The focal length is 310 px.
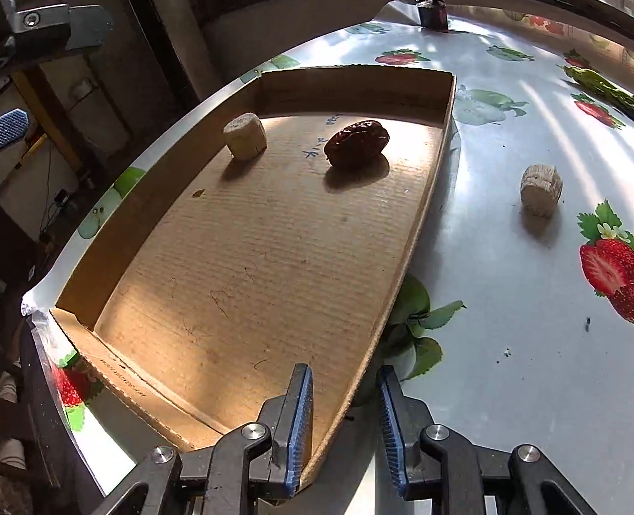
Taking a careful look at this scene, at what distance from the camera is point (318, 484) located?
0.329 feet

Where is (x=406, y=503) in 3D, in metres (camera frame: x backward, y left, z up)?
(-0.087, -0.034, -0.096)

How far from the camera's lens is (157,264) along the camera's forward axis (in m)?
0.193

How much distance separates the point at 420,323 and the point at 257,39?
1.862 m

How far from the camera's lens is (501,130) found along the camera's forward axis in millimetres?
208

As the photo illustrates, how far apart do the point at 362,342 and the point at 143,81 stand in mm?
1988

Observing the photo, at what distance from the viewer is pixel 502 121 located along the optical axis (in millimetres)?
216

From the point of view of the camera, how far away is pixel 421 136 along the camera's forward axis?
0.213 meters

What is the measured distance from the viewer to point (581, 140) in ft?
0.611

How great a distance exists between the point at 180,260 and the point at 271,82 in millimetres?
210

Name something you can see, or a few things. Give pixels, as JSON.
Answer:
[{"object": "tray", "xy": [425, 194]}]

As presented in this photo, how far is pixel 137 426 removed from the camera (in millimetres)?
128

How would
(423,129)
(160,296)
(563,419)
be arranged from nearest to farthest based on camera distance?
1. (563,419)
2. (160,296)
3. (423,129)

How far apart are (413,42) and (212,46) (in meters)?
1.730

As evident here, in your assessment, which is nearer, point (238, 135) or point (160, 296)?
point (160, 296)

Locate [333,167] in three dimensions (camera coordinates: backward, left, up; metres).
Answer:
(-0.208, -0.011, 0.063)

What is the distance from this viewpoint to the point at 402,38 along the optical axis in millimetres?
418
